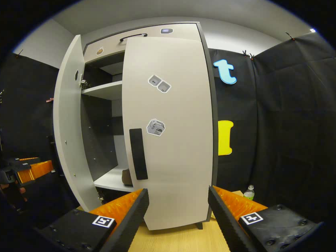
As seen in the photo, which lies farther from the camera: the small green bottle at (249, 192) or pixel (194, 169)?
The small green bottle at (249, 192).

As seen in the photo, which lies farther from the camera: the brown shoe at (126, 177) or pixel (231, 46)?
Pixel (231, 46).

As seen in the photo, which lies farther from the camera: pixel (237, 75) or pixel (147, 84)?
Pixel (237, 75).

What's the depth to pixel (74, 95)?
14.9 in.

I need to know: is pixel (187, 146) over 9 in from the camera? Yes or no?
Yes.

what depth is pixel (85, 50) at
15.4 in.

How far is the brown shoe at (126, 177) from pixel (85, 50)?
25.8 in.

